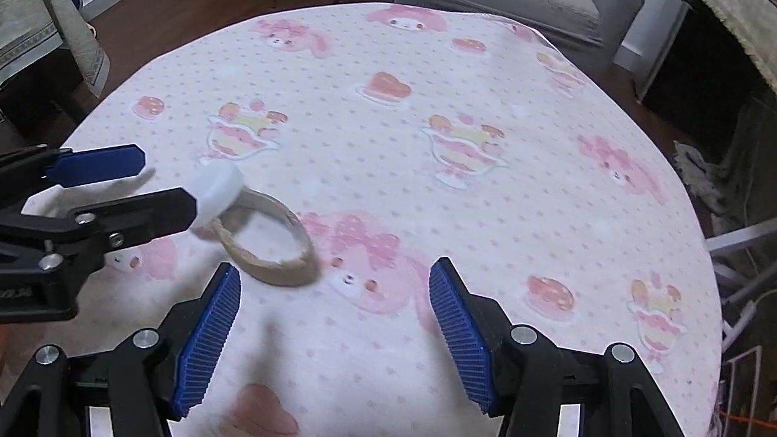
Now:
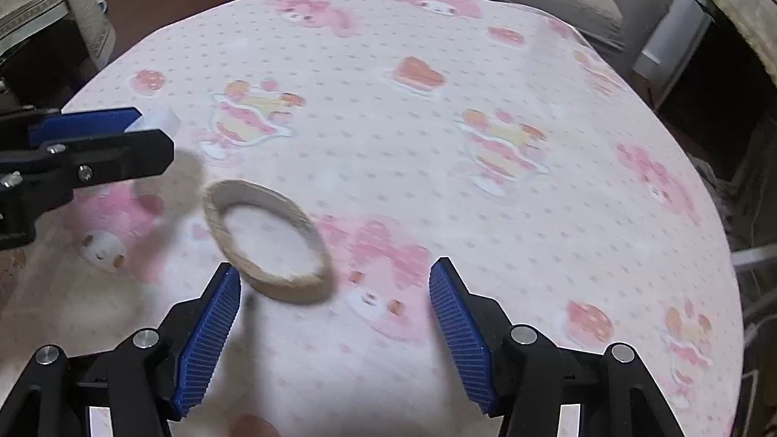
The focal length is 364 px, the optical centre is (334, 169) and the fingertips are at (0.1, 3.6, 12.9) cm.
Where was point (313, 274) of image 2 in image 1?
[300, 258]
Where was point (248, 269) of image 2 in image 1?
[245, 256]
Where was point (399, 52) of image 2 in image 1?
[370, 68]
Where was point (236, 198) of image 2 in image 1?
[233, 203]
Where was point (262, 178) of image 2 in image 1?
[255, 186]
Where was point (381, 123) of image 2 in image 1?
[356, 132]
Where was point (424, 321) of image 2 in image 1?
[398, 297]
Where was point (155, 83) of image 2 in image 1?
[156, 108]
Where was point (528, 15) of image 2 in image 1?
[491, 24]
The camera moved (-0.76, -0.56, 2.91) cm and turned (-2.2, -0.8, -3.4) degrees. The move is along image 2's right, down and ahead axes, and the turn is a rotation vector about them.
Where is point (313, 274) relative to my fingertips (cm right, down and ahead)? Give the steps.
In image 1: (300, 258)
Lens distortion: small
Corrected for the turn = (300, 258) rotated by (2.2, 0.8, 3.4) degrees = (301, 241)
Parallax in y = 241 - 274 = -33 px
Pixels from centre = 241 - 169 = 72 px
Depth = (focal length * move down - pixels from centre * move ahead) / parallax = (364 * (-0.56) - 72 * 2.91) / (-33) = (-203.84 - 209.52) / (-33) = -413.36 / (-33) = 12.5 cm
Right of the camera = (x - centre x) * depth / focal length = (313 - 334) * 12.5 / 364 = -0.7 cm
Down from the camera = (y - centre y) * depth / focal length = (274 - 169) * 12.5 / 364 = 3.6 cm
Offset = (right, down, depth) - fingertips = (-0.7, 3.6, 12.5) - (0.1, 3.6, 12.9) = (-0.8, 0.0, -0.4) cm
Between the fingers? yes
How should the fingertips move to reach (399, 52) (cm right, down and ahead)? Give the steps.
In image 1: (370, 68)
Lens distortion: too large to triangulate
Depth ≈ 22.6 cm
Right of the camera ≈ 4.2 cm
Down from the camera ≈ -7.7 cm
Offset = (right, down, depth) - fingertips = (4.2, -7.7, 22.6) - (0.1, 3.6, 12.9) = (4.1, -11.3, 9.7) cm
Between the fingers? no
